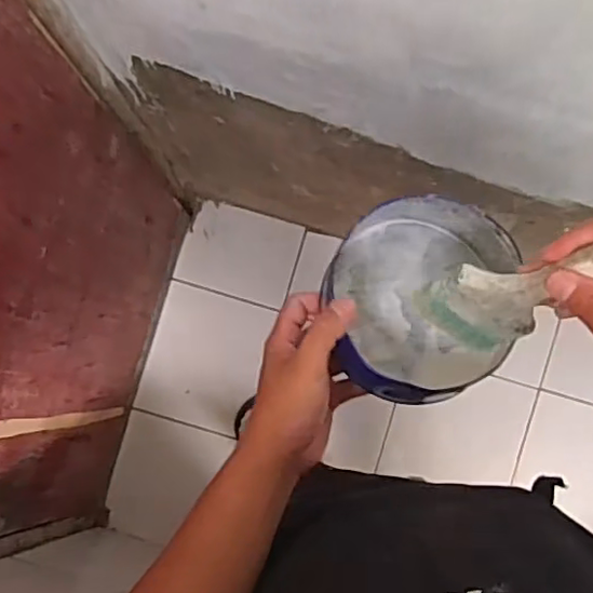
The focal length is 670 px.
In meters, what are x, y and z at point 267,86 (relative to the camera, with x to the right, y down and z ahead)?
(-0.030, -0.252, 0.948)

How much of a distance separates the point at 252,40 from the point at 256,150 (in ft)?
1.106

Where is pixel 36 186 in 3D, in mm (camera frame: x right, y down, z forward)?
(-318, -121, 918)

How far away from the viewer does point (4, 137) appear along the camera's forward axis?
0.843 metres

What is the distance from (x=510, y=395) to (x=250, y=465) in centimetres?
105.2

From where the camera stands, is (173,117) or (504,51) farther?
(173,117)

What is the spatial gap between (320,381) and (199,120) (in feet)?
2.563

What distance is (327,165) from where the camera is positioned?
3.710ft

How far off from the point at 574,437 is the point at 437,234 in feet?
3.421

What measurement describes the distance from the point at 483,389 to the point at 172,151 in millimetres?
757

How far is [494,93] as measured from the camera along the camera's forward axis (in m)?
0.768

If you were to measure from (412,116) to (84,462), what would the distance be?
2.695ft

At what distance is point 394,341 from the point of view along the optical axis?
526 mm

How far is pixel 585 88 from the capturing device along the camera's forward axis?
2.305 ft

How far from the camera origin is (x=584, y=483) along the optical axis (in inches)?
54.58

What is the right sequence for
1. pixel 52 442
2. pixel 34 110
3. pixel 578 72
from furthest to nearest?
pixel 52 442, pixel 34 110, pixel 578 72

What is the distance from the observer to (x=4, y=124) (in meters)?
0.841

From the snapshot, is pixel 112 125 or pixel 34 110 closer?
pixel 34 110

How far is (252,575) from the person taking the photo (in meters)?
0.438

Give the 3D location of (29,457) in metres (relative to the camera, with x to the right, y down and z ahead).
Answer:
(-0.399, 0.253, 1.020)

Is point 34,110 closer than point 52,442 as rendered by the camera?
Yes

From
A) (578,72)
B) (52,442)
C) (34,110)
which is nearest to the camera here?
(578,72)

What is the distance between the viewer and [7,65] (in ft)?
2.699
